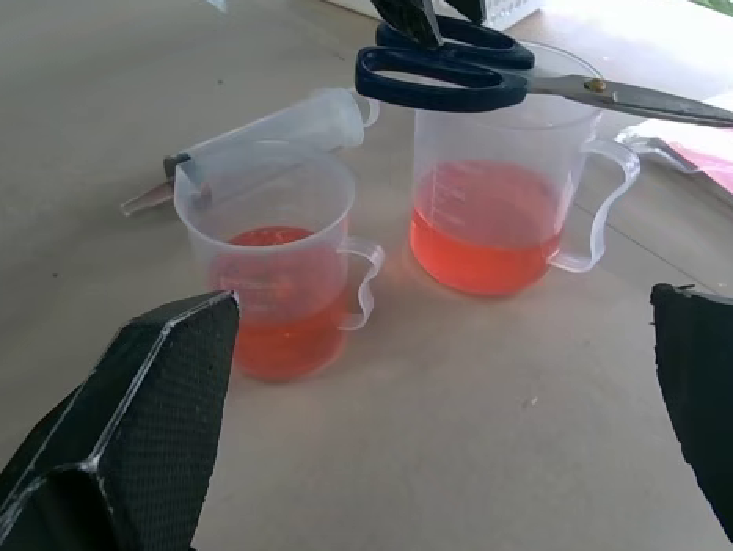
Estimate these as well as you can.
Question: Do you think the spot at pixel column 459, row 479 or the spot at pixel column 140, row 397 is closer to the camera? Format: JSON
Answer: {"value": "spot at pixel column 140, row 397"}

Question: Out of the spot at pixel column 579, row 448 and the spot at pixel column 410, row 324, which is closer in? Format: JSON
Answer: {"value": "spot at pixel column 579, row 448"}

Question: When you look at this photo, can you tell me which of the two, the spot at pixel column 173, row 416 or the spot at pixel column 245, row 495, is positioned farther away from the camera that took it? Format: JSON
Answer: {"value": "spot at pixel column 245, row 495"}

